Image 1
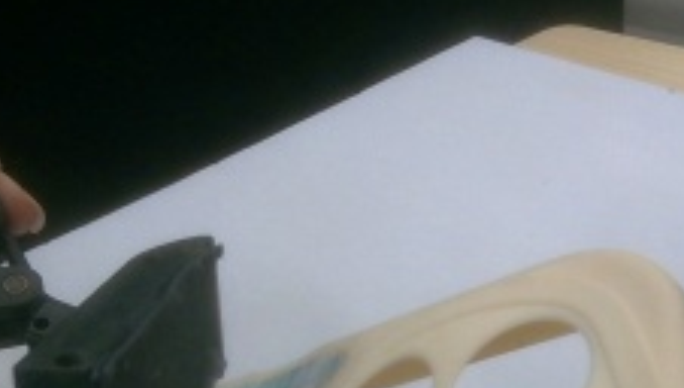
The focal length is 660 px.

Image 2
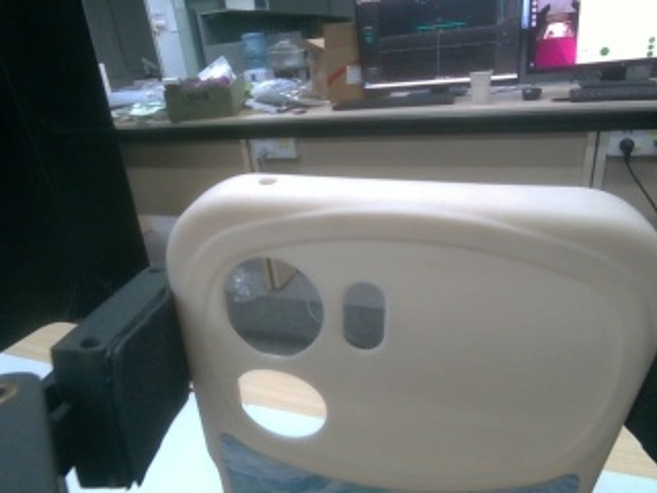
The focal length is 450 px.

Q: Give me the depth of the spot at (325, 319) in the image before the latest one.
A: 315 mm.
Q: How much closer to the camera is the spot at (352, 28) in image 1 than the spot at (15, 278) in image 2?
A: 226 mm.
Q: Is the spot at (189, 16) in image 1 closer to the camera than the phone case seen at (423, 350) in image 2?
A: No.
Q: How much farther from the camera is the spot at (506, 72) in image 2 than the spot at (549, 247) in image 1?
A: 1353 mm.
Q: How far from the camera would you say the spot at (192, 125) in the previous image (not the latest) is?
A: 1017 mm.
